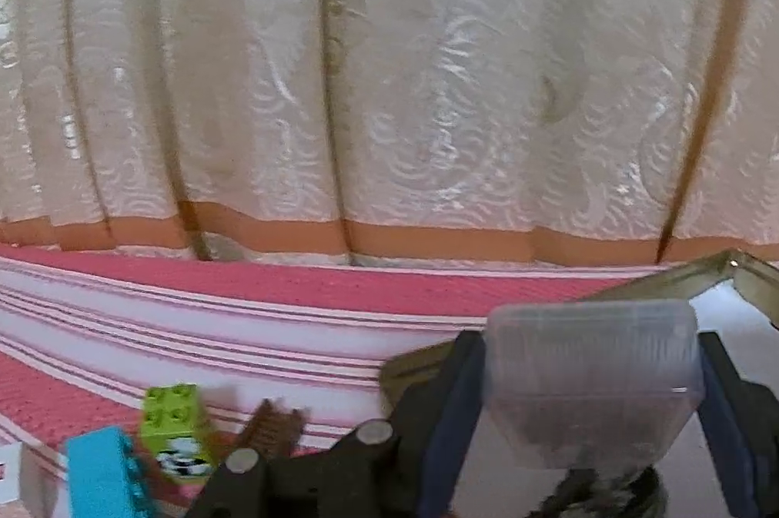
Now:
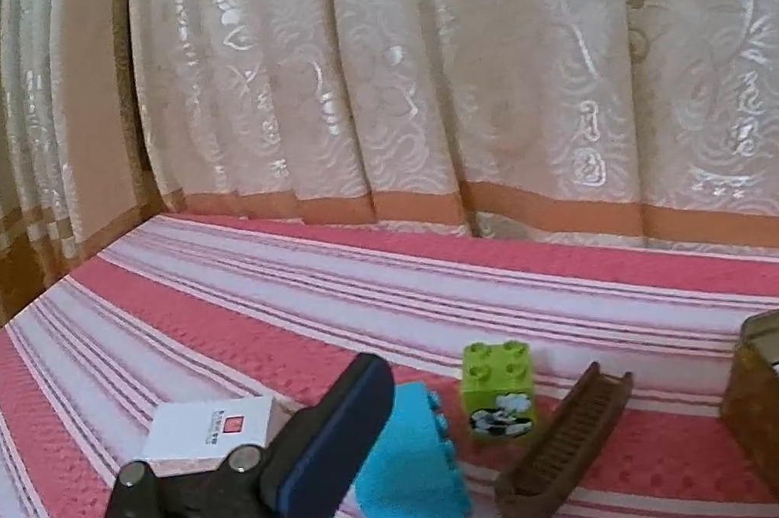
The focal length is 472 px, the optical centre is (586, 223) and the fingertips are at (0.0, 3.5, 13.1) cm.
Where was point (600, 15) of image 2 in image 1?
[290, 28]
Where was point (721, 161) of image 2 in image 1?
[414, 174]
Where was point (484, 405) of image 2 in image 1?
[163, 448]
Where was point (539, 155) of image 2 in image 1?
[242, 175]
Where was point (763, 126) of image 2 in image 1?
[456, 137]
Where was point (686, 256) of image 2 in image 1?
[387, 274]
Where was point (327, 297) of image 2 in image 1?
[68, 332]
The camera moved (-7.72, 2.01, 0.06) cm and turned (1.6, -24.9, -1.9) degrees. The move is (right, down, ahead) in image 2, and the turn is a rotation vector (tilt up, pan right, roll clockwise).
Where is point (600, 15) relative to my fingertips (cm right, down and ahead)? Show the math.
Same point in image 1: (290, 28)
Lens distortion: too large to triangulate
Depth by eye ≈ 30.5 cm
Right of the camera ≈ 1.0 cm
Down from the camera ≈ -14.5 cm
From the fingertips = (right, down, depth) - fingertips = (1.0, -14.5, 30.5) - (0.0, 3.5, 13.1) = (1.0, -18.0, 17.4) cm
Is that point where the fingertips would close? no
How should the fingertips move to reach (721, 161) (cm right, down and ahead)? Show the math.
Same point in image 1: (414, 174)
Lens distortion: too large to triangulate
Depth by eye ≈ 35.3 cm
Right of the camera ≈ 10.5 cm
Down from the camera ≈ -4.9 cm
From the fingertips = (right, down, depth) - fingertips = (10.5, -4.9, 35.3) - (0.0, 3.5, 13.1) = (10.5, -8.4, 22.2) cm
Is that point where the fingertips would close? no
